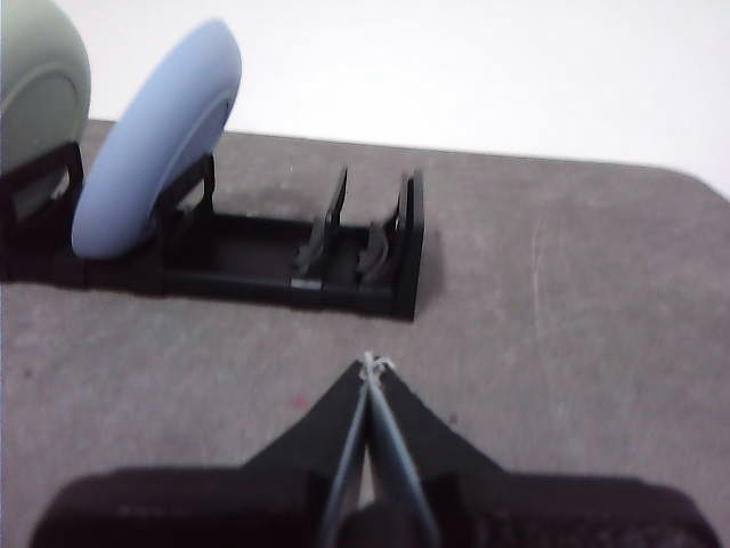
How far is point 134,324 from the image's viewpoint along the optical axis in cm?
34.9

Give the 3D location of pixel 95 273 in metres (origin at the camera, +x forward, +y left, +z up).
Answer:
(0.377, 0.203, -0.001)

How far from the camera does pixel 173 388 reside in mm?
301

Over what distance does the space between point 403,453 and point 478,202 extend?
51.9 centimetres

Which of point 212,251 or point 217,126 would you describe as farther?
point 212,251

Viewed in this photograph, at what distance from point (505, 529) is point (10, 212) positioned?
0.435 m

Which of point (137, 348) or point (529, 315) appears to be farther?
point (529, 315)

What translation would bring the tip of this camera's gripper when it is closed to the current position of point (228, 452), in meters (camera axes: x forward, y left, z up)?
(0.131, 0.075, -0.067)

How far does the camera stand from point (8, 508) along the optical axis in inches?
9.01

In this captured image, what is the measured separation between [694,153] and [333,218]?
22.62 inches

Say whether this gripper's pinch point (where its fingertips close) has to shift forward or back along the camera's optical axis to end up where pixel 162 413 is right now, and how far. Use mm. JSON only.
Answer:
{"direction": "forward", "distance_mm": 151}

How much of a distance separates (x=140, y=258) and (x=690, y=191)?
64.3 centimetres

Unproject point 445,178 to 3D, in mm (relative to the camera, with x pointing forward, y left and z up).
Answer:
(640, -89, 117)

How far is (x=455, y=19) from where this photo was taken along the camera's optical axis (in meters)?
0.663

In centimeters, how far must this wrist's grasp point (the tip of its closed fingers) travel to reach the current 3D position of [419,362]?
20.9

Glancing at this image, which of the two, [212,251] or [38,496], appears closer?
[38,496]

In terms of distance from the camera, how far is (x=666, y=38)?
65.1cm

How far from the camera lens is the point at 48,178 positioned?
418 millimetres

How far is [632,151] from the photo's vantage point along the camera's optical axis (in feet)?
2.366

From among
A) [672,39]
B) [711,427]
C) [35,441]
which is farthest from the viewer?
[672,39]

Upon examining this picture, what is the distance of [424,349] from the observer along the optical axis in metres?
0.349

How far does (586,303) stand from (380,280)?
169 millimetres

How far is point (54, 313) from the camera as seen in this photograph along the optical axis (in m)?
0.354

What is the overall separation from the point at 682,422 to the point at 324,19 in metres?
0.609

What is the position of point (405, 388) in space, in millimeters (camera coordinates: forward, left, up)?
(112, -7, -25)

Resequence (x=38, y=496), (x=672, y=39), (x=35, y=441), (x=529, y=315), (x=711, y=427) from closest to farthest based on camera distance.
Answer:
(x=38, y=496), (x=35, y=441), (x=711, y=427), (x=529, y=315), (x=672, y=39)

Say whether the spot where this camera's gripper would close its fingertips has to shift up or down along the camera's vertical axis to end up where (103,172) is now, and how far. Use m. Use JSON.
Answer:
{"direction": "up", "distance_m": 0.085}
